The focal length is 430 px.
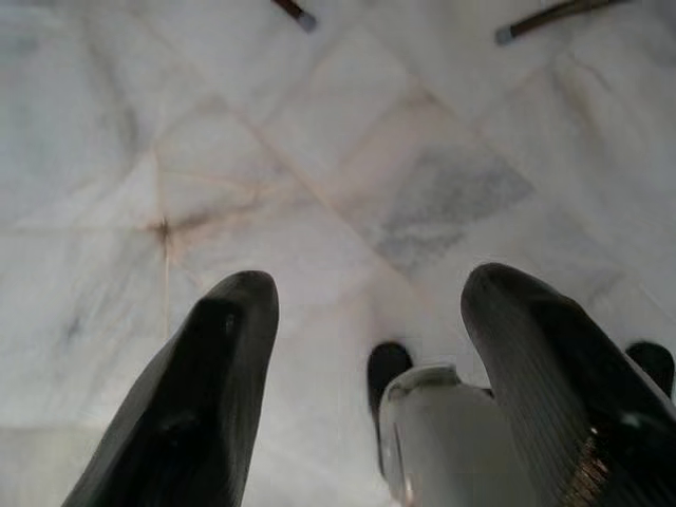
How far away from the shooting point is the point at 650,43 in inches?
30.63

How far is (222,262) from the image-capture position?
0.694 meters

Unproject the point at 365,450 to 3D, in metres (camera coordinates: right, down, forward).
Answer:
(0.034, 0.288, 0.633)

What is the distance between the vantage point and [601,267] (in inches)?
25.50

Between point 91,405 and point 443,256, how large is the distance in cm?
60.4

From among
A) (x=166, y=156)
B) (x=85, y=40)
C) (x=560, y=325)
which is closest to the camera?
(x=560, y=325)

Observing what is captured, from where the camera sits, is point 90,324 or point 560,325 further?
point 90,324

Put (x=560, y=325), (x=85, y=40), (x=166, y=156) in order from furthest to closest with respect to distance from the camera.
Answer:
(x=85, y=40) → (x=166, y=156) → (x=560, y=325)

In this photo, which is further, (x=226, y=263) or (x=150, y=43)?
(x=150, y=43)

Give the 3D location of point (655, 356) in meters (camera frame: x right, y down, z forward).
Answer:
(0.450, 0.147, 0.619)

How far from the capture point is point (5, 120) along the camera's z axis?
828 millimetres

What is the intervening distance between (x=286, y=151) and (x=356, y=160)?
11.7 cm

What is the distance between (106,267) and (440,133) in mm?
593

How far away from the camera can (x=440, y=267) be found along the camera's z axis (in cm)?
66.4

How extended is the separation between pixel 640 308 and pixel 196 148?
2.438 ft

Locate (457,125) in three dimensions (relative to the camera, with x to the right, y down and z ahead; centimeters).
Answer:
(18.5, -20.9, 69.5)

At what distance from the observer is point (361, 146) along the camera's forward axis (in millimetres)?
702

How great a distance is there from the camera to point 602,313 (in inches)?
25.17

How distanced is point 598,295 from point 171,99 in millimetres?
776

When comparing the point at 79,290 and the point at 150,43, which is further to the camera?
the point at 150,43

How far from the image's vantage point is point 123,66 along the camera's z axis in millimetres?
812

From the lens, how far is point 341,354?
2.156 ft

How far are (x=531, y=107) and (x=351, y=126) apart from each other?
0.969 ft
